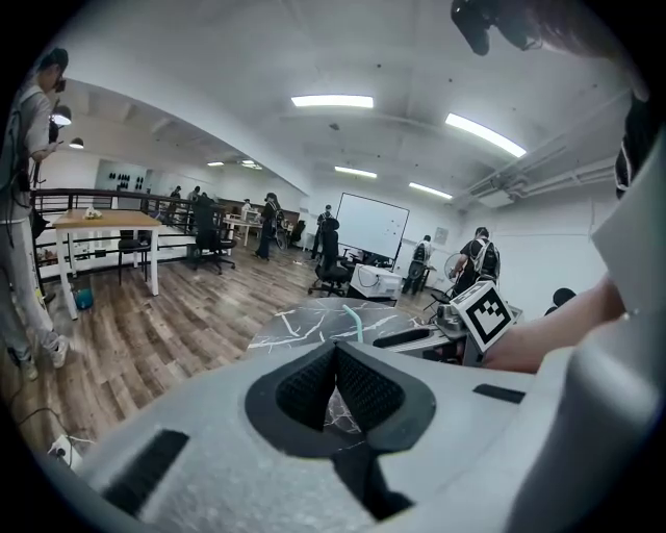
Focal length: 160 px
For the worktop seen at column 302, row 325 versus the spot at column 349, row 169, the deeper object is the spot at column 349, row 169.
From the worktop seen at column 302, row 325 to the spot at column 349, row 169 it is 4.8 m.
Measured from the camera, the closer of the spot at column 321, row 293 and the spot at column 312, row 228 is the spot at column 321, row 293.
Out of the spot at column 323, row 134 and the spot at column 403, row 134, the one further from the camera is the spot at column 323, row 134.
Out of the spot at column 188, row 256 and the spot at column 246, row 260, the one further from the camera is the spot at column 246, row 260.
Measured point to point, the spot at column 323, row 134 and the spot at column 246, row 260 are 3.8 m apart.
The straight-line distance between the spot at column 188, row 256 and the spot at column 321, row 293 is 2.4 m.
